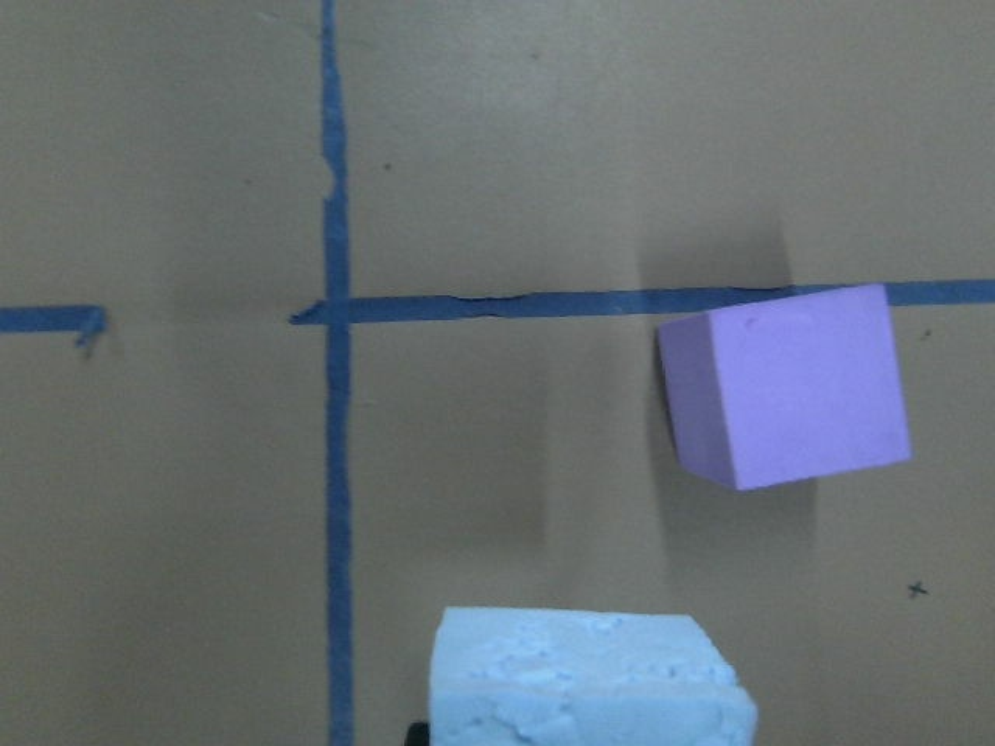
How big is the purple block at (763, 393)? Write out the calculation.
Actual span ≈ 8.1 cm
Edges: (670, 409), (897, 372)
Span in the image = √((897 - 670)² + (409 - 372)²) = 230 px
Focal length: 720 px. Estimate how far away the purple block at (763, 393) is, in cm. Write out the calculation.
Depth = focal length × actual span / span in the image = 720 × 8.1 / 230 = 25.4 cm
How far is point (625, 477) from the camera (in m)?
0.291
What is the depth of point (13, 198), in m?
0.274
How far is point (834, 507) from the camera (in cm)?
29.7
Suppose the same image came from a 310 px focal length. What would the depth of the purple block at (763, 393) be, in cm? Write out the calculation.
Depth = focal length × actual span / span in the image = 310 × 8.1 / 230 = 10.9 cm
